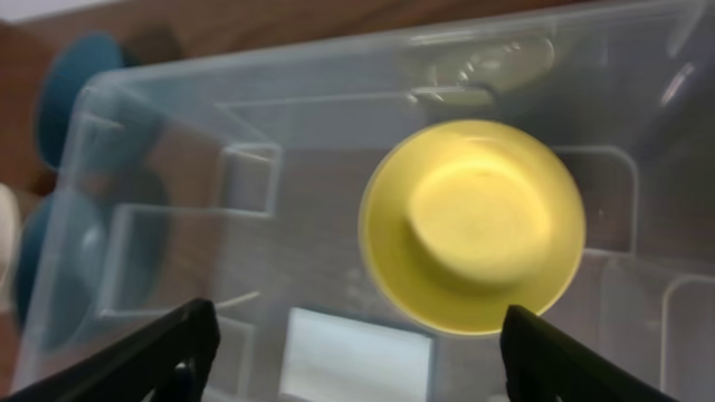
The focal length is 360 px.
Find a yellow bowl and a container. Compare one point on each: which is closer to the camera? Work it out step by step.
Yellow bowl: pixel (473, 221), depth ≈ 19.4 cm
Container: pixel (227, 149), depth ≈ 37.9 cm
Comparison: 19.4 < 37.9
Closer to the camera: yellow bowl
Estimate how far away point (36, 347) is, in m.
0.262
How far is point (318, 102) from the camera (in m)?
0.237
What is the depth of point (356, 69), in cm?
18.7
